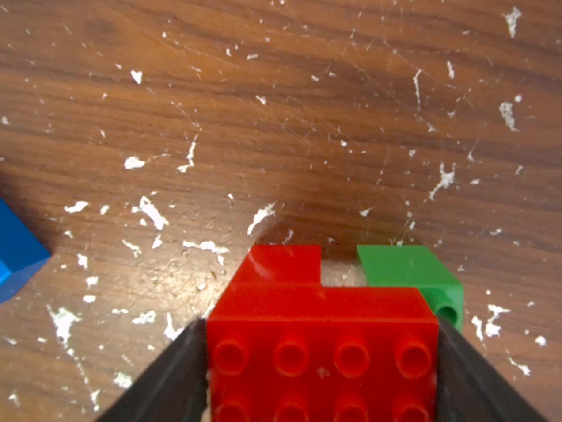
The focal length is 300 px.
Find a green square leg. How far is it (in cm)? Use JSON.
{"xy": [397, 266], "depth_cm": 11.3}
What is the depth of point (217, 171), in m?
0.14
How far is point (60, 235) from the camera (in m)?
0.14
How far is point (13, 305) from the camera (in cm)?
14.6
